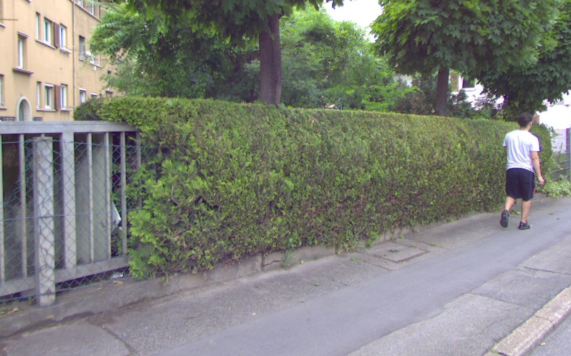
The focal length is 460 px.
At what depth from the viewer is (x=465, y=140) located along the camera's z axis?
748 cm

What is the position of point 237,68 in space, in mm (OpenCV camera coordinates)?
(-1409, -3106, 13394)

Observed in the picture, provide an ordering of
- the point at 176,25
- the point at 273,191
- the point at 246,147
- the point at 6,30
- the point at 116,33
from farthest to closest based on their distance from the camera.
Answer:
the point at 6,30 > the point at 116,33 > the point at 176,25 > the point at 273,191 > the point at 246,147

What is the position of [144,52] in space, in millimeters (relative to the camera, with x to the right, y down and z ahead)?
(-3649, -3134, 11543)

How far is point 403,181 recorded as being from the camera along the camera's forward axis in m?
6.15

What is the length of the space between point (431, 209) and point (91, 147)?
5149mm

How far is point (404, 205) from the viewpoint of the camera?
6379 mm

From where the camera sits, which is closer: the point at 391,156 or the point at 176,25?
the point at 176,25

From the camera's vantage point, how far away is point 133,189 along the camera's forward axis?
3559mm

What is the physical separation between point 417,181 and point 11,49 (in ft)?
54.4

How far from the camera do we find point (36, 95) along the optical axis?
19540 millimetres

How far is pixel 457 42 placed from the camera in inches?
291

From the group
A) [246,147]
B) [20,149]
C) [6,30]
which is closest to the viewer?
[20,149]

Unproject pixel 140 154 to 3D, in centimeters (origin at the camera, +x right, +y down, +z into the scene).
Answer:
(-117, -18, 363)

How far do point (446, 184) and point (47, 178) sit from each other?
561cm

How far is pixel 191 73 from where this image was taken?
12441 mm

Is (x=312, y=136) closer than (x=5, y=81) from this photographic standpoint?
Yes

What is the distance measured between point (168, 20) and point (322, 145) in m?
2.16

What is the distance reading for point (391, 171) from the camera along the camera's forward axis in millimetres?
5902

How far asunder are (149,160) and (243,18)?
1.40 metres

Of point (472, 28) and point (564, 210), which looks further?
point (564, 210)

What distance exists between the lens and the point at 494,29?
7.05 metres

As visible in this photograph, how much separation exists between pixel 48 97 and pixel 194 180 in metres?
20.7
